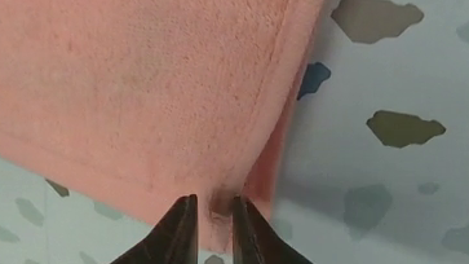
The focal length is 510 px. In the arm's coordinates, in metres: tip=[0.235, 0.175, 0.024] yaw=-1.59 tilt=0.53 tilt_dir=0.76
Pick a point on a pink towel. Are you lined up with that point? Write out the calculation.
Pink towel: pixel (92, 3)
Where the gripper would land: (230, 185)
Gap right in the picture ≈ -0.044 m
Gap up in the picture ≈ 0.053 m
Picture right, in the arm's axes = (cos(yaw), sin(yaw)) = (cos(-1.59), sin(-1.59)) = (-0.019, -1.000)
Picture up, in the arm's axes = (-sin(yaw), cos(yaw)) = (1.000, -0.019)
Move = gap right × picture right + gap up × picture up = -0.044 × (-0.019, -1.000) + 0.053 × (1.000, -0.019) = (0.054, 0.043) m
Target = tip + move = (0.235, 0.175) + (0.054, 0.043) = (0.289, 0.218) m
Length of the move = √(0.054² + 0.043²) = 0.069 m
Lined up (within 0.02 m)? 0.069 ≥ 0.02, so no
